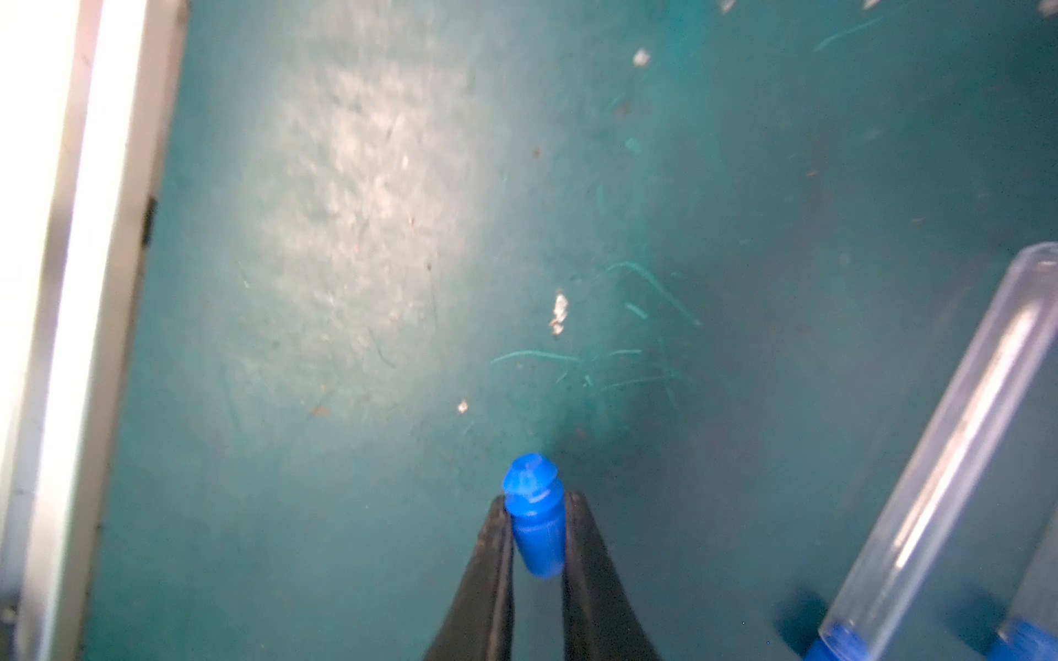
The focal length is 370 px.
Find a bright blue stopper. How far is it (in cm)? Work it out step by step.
Location: (534, 515)
Edge pixels: (512, 519), (565, 513)
Size in the image = √((565 − 512)² + (519 − 513)²) = 53 px
True size ≈ 1.2 cm
Distance from the camera = focal length × true size ÷ size in the image = 370 × 1.2 ÷ 53 = 8.4 cm
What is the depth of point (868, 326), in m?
0.13
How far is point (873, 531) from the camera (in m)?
0.14
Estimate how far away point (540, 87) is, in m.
0.12
